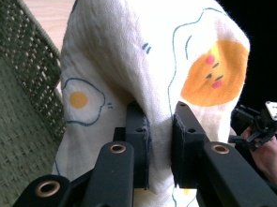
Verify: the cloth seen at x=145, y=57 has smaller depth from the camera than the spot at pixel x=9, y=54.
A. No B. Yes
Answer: B
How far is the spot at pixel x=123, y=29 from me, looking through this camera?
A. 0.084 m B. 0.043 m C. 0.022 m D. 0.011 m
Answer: A
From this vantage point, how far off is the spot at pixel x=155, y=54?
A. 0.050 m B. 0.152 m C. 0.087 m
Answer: C
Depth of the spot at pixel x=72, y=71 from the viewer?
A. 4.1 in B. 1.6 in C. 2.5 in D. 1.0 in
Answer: A
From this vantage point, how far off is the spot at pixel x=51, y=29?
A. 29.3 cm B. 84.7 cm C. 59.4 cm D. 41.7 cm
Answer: D
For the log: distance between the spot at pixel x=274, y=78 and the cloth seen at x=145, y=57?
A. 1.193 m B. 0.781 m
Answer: A
